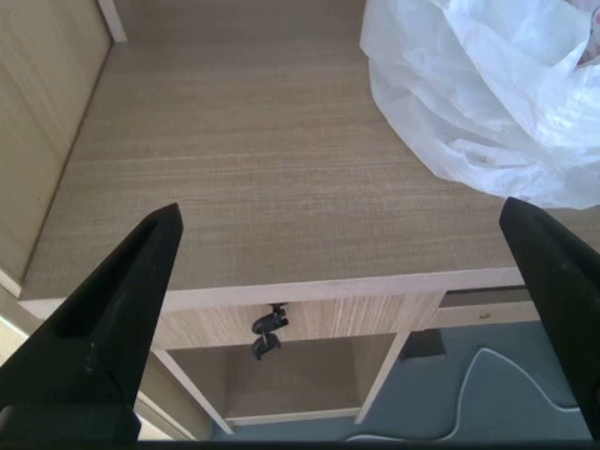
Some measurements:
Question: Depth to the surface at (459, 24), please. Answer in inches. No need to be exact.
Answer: It's 11in away.

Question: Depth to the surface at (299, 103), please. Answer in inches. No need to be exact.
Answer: It's 15in away.

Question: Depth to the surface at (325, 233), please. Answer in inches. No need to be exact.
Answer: It's 12in away.

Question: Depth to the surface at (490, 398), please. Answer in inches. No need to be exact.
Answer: It's 34in away.

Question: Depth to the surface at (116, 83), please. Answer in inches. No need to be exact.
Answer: It's 16in away.

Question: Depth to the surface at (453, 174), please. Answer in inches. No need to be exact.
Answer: It's 12in away.

